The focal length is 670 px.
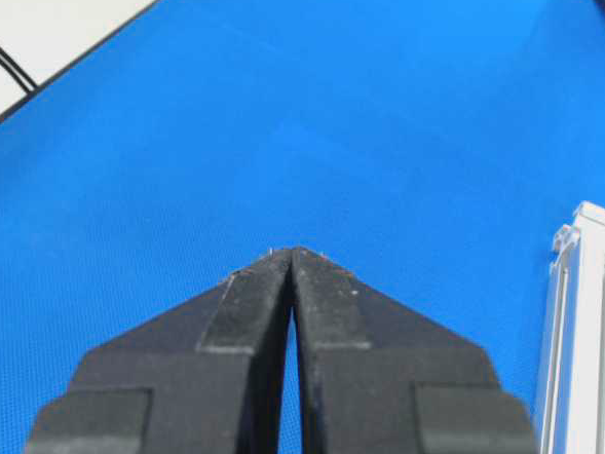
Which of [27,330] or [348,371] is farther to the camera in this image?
[27,330]

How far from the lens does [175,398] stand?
3.24 inches

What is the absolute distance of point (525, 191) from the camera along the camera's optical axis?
1.209 ft

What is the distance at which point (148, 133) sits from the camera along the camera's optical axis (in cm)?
33.7

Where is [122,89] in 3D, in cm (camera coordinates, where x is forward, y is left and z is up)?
(35.5, 9.5, 7.3)

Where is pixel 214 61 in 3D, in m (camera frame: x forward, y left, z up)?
(0.389, 0.051, 0.096)

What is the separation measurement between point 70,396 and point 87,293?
0.193 meters

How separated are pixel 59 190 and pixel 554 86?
1.070 feet

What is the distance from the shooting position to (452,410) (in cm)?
7.9

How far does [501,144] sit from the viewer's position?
39.4 cm

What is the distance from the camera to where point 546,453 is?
24.6 centimetres

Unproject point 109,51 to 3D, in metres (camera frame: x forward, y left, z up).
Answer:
(0.375, 0.108, 0.098)

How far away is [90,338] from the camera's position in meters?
0.253

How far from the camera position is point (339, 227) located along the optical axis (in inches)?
12.53

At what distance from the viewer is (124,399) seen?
0.082 meters

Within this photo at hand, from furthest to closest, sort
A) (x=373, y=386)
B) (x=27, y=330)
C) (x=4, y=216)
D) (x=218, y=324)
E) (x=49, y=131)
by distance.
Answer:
(x=49, y=131) → (x=4, y=216) → (x=27, y=330) → (x=218, y=324) → (x=373, y=386)

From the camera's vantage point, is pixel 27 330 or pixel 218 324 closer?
pixel 218 324

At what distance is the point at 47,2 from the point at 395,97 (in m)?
0.215

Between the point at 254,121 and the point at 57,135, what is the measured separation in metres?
0.101

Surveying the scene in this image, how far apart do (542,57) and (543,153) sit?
0.113 metres

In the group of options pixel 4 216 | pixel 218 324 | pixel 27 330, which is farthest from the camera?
pixel 4 216

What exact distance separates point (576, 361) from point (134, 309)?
0.174 meters

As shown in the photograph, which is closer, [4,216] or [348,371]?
[348,371]
